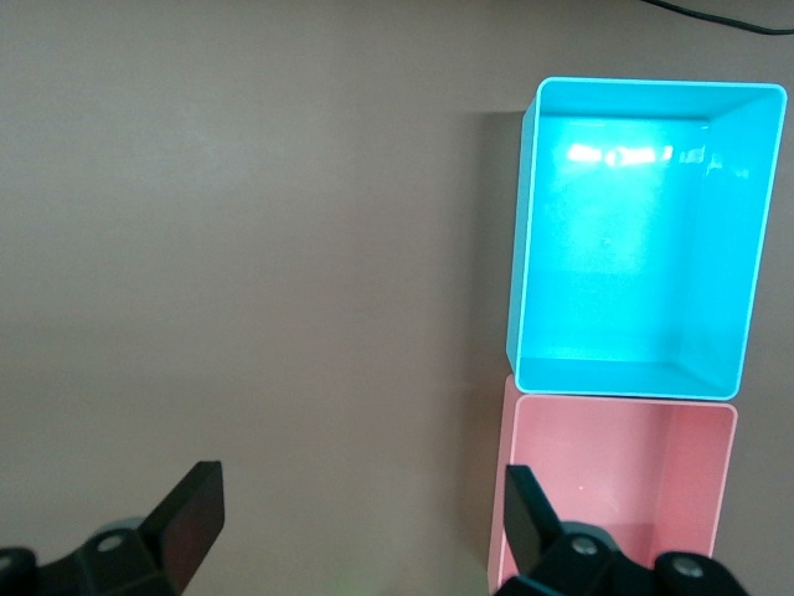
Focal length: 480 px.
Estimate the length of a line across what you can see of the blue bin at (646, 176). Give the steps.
Physical size ~ 32.3 cm
Edges: (633, 395), (656, 81)
Apparent size = sqrt((656 - 633)**2 + (395 - 81)**2) = 315 px
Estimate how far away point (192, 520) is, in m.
0.127
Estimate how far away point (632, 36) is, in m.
0.547
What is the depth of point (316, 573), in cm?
66.8
